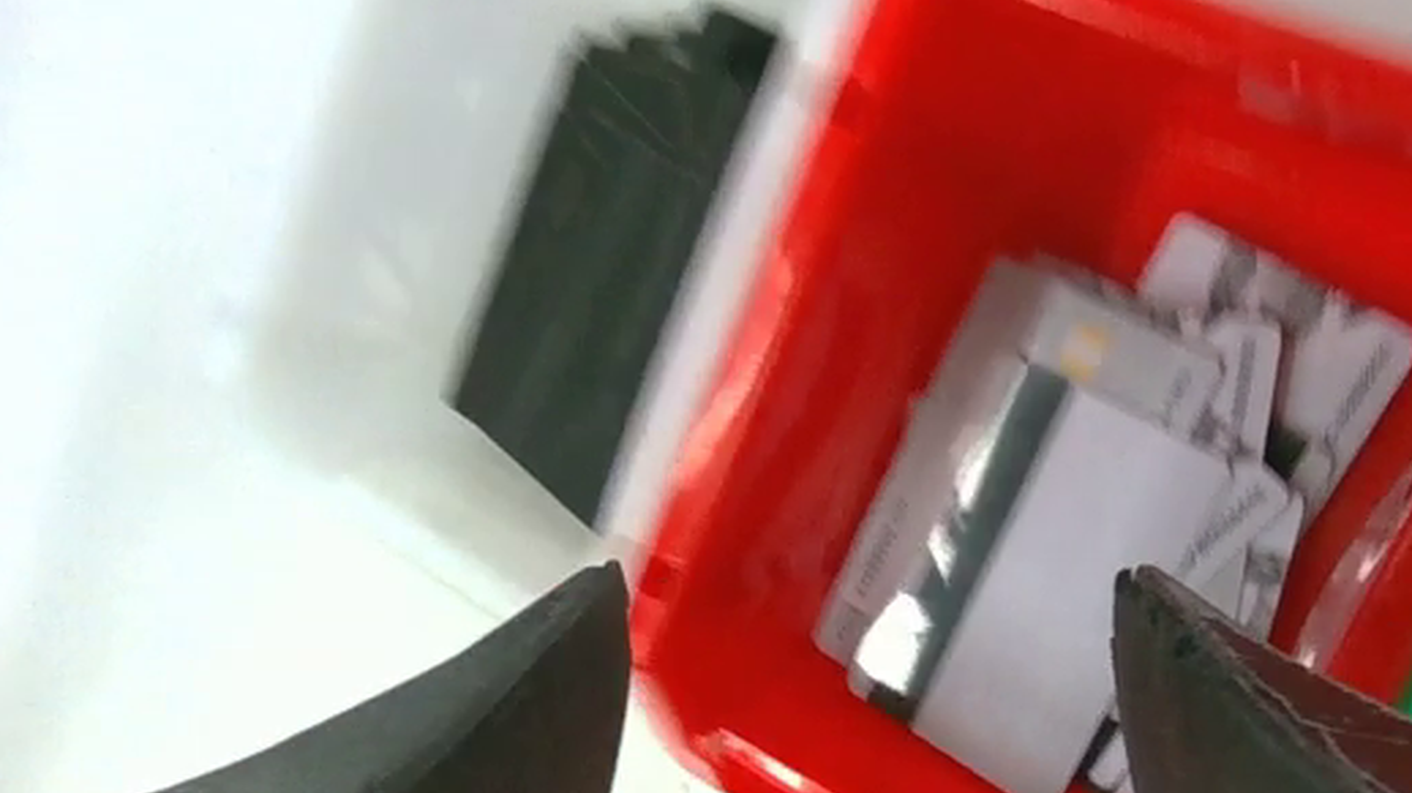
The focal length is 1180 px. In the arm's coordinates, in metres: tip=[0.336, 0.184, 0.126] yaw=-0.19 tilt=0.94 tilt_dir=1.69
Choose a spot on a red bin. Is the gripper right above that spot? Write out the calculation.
Red bin: pixel (1075, 104)
Spot straight below the gripper: (1068, 532)
Offset right in the picture ≈ 0.005 m
Offset up in the picture ≈ 0.084 m
Picture right, in the arm's axes = (cos(yaw), sin(yaw)) = (cos(-0.19), sin(-0.19)) = (0.982, -0.189)
Picture up, in the arm's axes = (-sin(yaw), cos(yaw)) = (0.189, 0.982)
Move = offset right × picture right + offset up × picture up = 0.005 × (0.982, -0.189) + 0.084 × (0.189, 0.982) = (0.021, 0.082) m
Goal = tip + move = (0.336, 0.184) + (0.021, 0.082) = (0.357, 0.266) m
Length of the move = √(0.021² + 0.082²) = 0.085 m
Lined up (within 0.02 m)? 0.085 ≥ 0.02, so no
